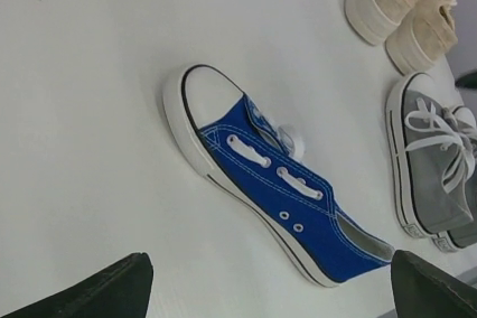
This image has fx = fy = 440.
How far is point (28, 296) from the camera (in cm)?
28.1
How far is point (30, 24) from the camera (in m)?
0.34
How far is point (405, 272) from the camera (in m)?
0.13
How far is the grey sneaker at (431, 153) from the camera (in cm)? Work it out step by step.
Actual span ≈ 8.9 cm
Opposite edges: (392, 158), (466, 150)
Span in the image = √((466 - 392)² + (158 - 150)²) = 74 px
Distance = focal length × actual span / span in the image = 440 × 8.9 / 74 = 52.9 cm
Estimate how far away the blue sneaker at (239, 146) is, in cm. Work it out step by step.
Actual span ≈ 24.1 cm
Opposite edges: (170, 79), (368, 270)
Span in the image = √((368 - 170)² + (270 - 79)²) = 275 px
Distance = focal length × actual span / span in the image = 440 × 24.1 / 275 = 38.6 cm
